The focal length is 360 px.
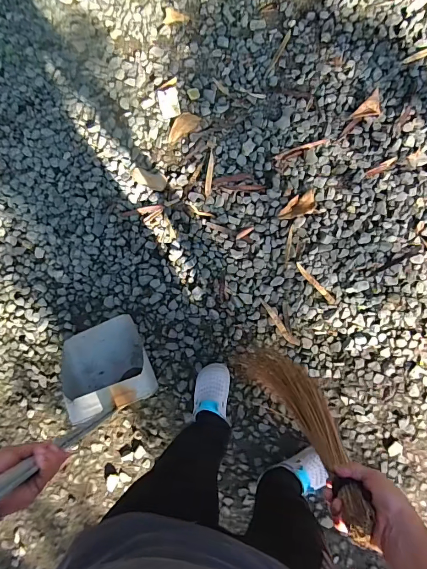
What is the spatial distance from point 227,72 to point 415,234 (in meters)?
0.885

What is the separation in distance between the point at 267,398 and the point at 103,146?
1085 mm

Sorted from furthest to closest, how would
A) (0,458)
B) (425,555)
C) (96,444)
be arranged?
(96,444) → (0,458) → (425,555)

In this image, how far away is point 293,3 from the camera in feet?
4.411

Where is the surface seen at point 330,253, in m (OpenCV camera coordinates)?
(0.389, -0.104, 1.208)

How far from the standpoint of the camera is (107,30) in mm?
1423

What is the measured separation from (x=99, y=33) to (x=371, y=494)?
5.614 ft

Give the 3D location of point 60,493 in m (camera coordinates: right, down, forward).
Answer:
(-0.523, 0.715, 1.244)

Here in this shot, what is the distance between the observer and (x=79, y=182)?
137.2 centimetres

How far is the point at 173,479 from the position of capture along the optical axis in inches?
37.54

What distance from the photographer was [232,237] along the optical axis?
4.126 feet

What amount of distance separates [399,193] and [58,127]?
126.8 centimetres

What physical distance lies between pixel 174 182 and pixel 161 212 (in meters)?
0.118

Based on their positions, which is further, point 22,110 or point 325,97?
point 22,110

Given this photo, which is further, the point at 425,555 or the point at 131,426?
the point at 131,426

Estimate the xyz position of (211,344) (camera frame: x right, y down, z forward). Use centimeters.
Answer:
(-0.7, 20.4, 123.1)

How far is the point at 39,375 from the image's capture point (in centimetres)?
132.7

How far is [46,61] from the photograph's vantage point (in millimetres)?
1458

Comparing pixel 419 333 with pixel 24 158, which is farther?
pixel 24 158

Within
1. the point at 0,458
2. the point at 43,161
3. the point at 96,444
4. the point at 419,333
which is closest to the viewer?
the point at 0,458

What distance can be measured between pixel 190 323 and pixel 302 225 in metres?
0.503

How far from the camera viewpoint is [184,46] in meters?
1.379

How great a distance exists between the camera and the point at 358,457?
1124 mm
